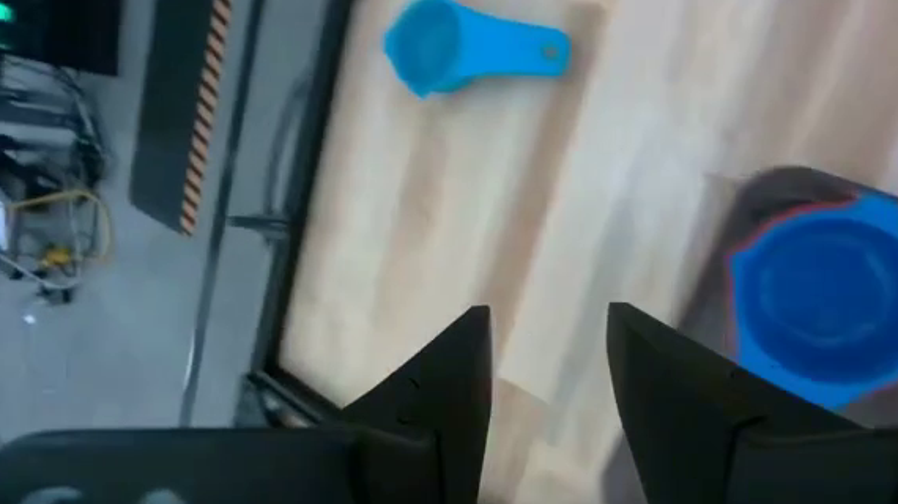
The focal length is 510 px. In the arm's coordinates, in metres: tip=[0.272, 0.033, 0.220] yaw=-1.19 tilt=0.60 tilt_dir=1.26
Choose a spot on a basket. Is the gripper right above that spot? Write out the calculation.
Basket: at (780, 192)
Going straight down, the gripper lands at: (694, 275)
Error right in the picture ≈ 0.047 m
Error up in the picture ≈ 0.042 m
Picture right, in the arm's axes = (cos(yaw), sin(yaw)) = (cos(-1.19), sin(-1.19)) = (0.372, -0.928)
Picture up, in the arm's axes = (-sin(yaw), cos(yaw)) = (0.928, 0.372)
Move = error right × picture right + error up × picture up = 0.047 × (0.372, -0.928) + 0.042 × (0.928, 0.372) = (0.056, -0.028) m
Target = tip + move = (0.272, 0.033) + (0.056, -0.028) = (0.328, 0.005) m
Length of the move = √(0.056² + (-0.028)²) = 0.063 m
Lined up (within 0.02 m)? 0.063 ≥ 0.02, so no
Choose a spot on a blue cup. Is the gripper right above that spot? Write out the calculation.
Blue cup: at (838, 300)
Going straight down, the gripper lands at: (694, 275)
Error right in the picture ≈ 0.074 m
Error up in the picture ≈ -0.010 m
Picture right, in the arm's axes = (cos(yaw), sin(yaw)) = (cos(-1.19), sin(-1.19)) = (0.372, -0.928)
Picture up, in the arm's axes = (-sin(yaw), cos(yaw)) = (0.928, 0.372)
Move = error right × picture right + error up × picture up = 0.074 × (0.372, -0.928) + (-0.010) × (0.928, 0.372) = (0.018, -0.072) m
Target = tip + move = (0.272, 0.033) + (0.018, -0.072) = (0.290, -0.039) m
Length of the move = √(0.018² + (-0.072)²) = 0.074 m
Lined up (within 0.02 m)? 0.074 ≥ 0.02, so no
